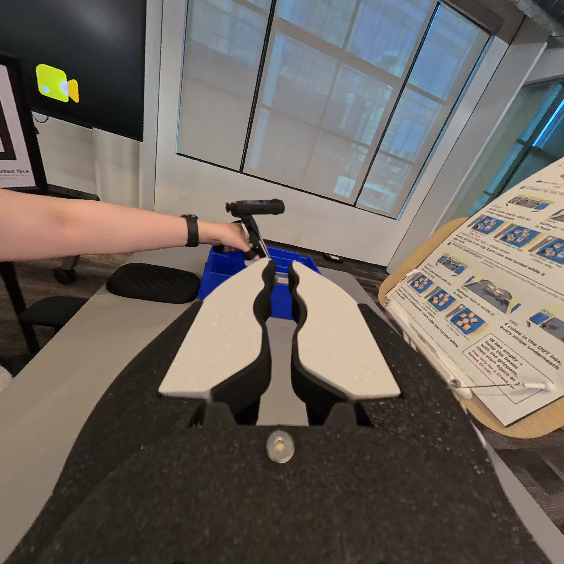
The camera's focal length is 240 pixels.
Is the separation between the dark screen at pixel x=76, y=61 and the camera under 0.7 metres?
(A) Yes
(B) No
(B) No
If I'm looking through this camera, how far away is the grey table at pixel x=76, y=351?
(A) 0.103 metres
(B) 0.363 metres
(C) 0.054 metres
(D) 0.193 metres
(B) 0.363 metres
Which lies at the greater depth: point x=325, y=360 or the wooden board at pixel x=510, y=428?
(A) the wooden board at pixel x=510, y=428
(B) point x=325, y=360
(A) the wooden board at pixel x=510, y=428
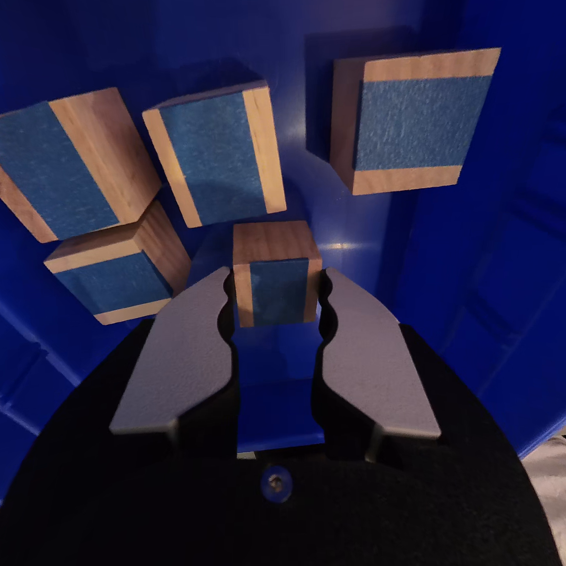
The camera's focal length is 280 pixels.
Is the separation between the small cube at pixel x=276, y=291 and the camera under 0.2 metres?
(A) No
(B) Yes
(B) Yes
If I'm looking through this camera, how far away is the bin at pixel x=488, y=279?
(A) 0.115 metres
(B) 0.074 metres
(A) 0.115 metres
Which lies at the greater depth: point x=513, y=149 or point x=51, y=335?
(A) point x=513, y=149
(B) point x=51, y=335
(B) point x=51, y=335
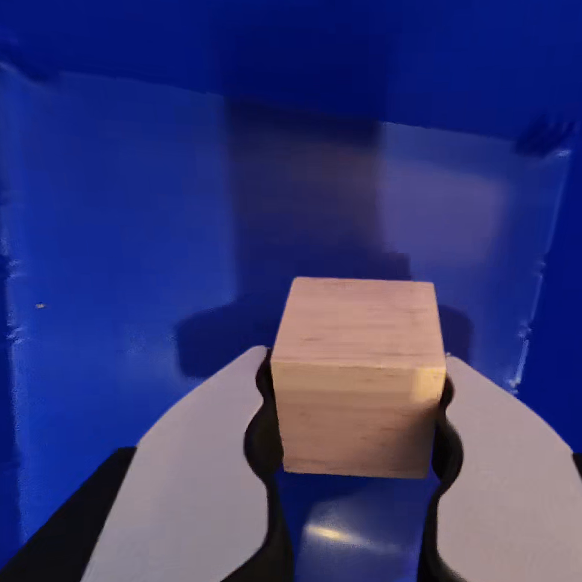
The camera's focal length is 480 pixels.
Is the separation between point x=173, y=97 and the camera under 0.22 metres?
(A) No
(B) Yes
(B) Yes
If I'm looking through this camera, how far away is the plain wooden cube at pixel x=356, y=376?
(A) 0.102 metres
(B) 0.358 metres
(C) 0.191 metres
(A) 0.102 metres
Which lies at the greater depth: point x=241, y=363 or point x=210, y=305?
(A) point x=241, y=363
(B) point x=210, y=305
(B) point x=210, y=305
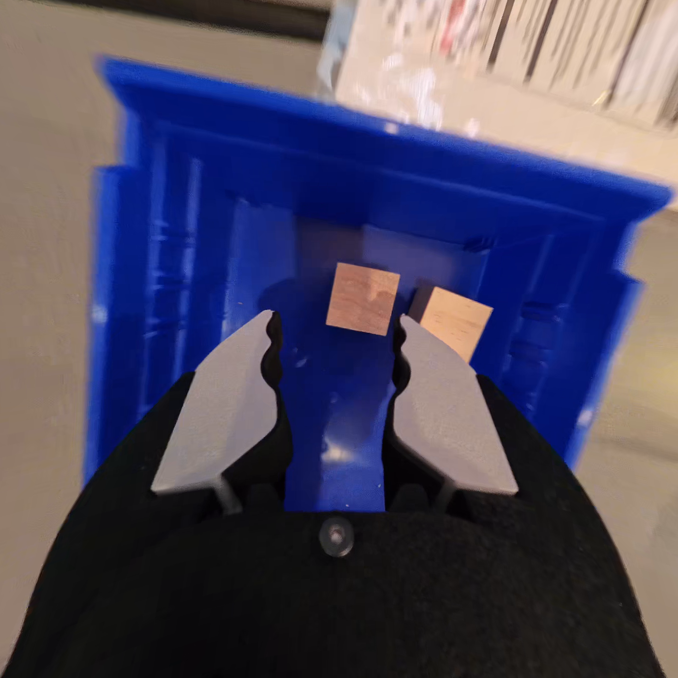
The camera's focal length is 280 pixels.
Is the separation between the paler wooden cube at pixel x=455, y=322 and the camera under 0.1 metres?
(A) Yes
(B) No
(B) No
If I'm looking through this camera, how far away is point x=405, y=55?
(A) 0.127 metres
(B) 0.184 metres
(B) 0.184 metres
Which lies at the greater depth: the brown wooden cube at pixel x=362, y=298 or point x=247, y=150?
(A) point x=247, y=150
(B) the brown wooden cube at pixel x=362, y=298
(B) the brown wooden cube at pixel x=362, y=298
